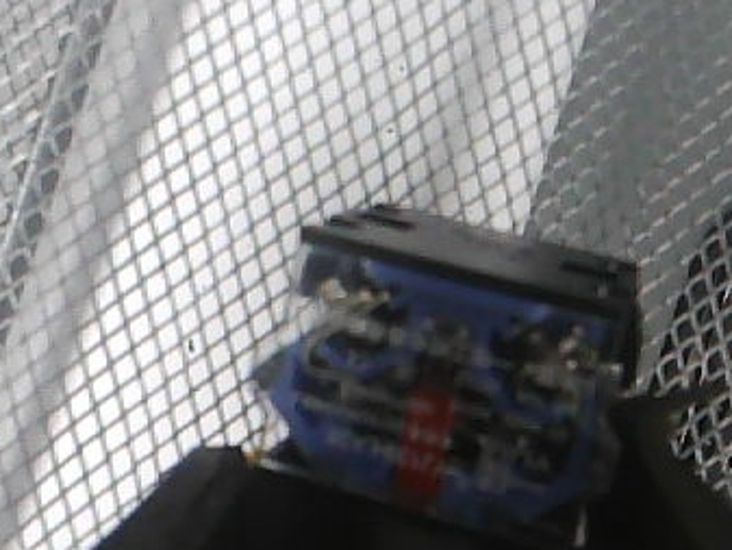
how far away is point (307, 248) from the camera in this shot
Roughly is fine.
0.12 metres

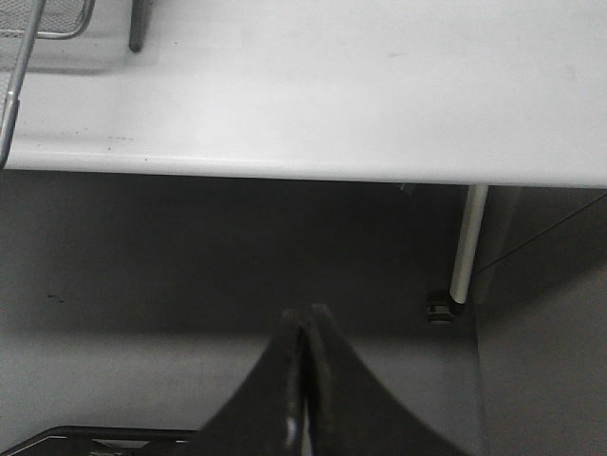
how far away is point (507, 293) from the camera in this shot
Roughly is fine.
0.84 metres

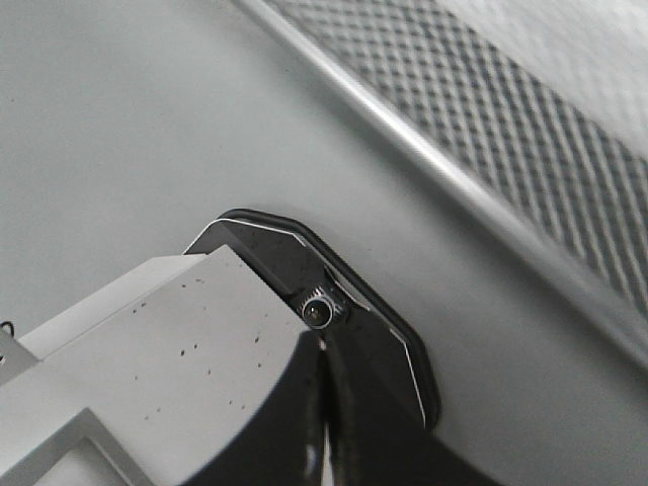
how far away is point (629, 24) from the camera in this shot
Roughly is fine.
0.19 metres

